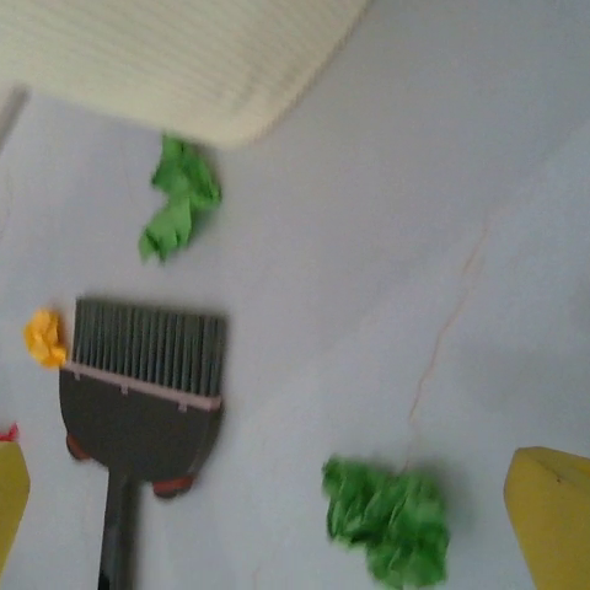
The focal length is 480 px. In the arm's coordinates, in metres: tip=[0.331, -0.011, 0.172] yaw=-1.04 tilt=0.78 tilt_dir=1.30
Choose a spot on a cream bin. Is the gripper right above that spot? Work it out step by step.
Cream bin: pixel (153, 63)
Where the gripper would land: (459, 386)
Error right in the picture ≈ -0.097 m
Error up in the picture ≈ 0.138 m
Picture right, in the arm's axes = (cos(yaw), sin(yaw)) = (cos(-1.04), sin(-1.04)) = (0.506, -0.862)
Picture up, in the arm's axes = (-sin(yaw), cos(yaw)) = (0.862, 0.506)
Move = error right × picture right + error up × picture up = -0.097 × (0.506, -0.862) + 0.138 × (0.862, 0.506) = (0.070, 0.153) m
New position = tip + move = (0.331, -0.011) + (0.070, 0.153) = (0.401, 0.142) m
Distance to move = √(0.070² + 0.153²) = 0.168 m
Lined up (within 0.02 m)? 0.168 ≥ 0.02, so no
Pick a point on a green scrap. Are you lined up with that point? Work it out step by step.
Green scrap: pixel (385, 521)
Where the gripper would land: (459, 386)
Error right in the picture ≈ -0.030 m
Error up in the picture ≈ -0.063 m
Picture right, in the arm's axes = (cos(yaw), sin(yaw)) = (cos(-1.04), sin(-1.04)) = (0.506, -0.862)
Picture up, in the arm's axes = (-sin(yaw), cos(yaw)) = (0.862, 0.506)
Move = error right × picture right + error up × picture up = -0.030 × (0.506, -0.862) + (-0.063) × (0.862, 0.506) = (-0.069, -0.006) m
New position = tip + move = (0.331, -0.011) + (-0.069, -0.006) = (0.262, -0.017) m
Distance to move = √((-0.069)² + (-0.006)²) = 0.069 m
Lined up (within 0.02 m)? 0.069 ≥ 0.02, so no
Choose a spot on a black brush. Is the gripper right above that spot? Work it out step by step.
Black brush: pixel (145, 392)
Where the gripper would land: (459, 386)
Error right in the picture ≈ -0.194 m
Error up in the picture ≈ -0.016 m
Picture right, in the arm's axes = (cos(yaw), sin(yaw)) = (cos(-1.04), sin(-1.04)) = (0.506, -0.862)
Picture up, in the arm's axes = (-sin(yaw), cos(yaw)) = (0.862, 0.506)
Move = error right × picture right + error up × picture up = -0.194 × (0.506, -0.862) + (-0.016) × (0.862, 0.506) = (-0.112, 0.159) m
New position = tip + move = (0.331, -0.011) + (-0.112, 0.159) = (0.219, 0.148) m
Distance to move = √((-0.112)² + 0.159²) = 0.194 m
Lined up (within 0.02 m)? 0.194 ≥ 0.02, so no
